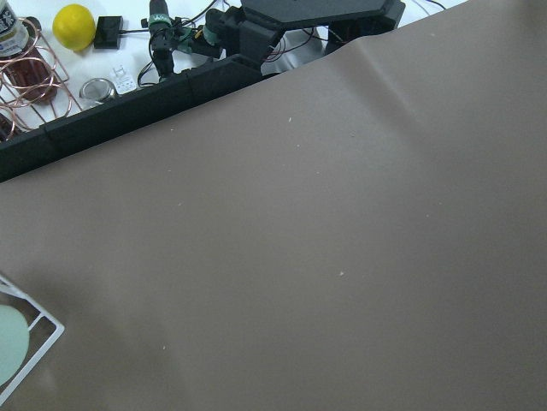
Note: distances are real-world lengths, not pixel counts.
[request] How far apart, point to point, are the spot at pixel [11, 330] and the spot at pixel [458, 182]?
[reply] 51.5 centimeters.
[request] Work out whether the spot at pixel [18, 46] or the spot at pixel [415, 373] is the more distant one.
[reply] The spot at pixel [18, 46].
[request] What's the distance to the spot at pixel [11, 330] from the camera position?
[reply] 34.0 centimeters.
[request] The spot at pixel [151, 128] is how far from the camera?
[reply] 53.7 centimeters.
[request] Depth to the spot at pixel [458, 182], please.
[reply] 51.5 centimeters.
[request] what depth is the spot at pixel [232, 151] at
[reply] 52.5 centimeters.
